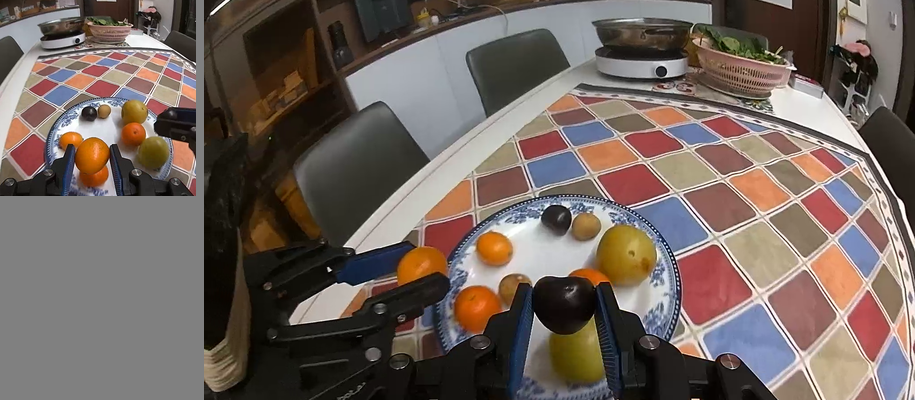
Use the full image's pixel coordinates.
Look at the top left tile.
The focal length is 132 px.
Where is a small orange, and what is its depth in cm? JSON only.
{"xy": [70, 139], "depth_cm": 19.9}
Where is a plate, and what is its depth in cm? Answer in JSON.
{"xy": [51, 138], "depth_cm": 21.8}
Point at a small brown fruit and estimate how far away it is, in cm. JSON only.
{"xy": [104, 111], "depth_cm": 25.0}
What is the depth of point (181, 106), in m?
0.28
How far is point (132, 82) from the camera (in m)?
0.35
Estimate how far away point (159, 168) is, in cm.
17.2
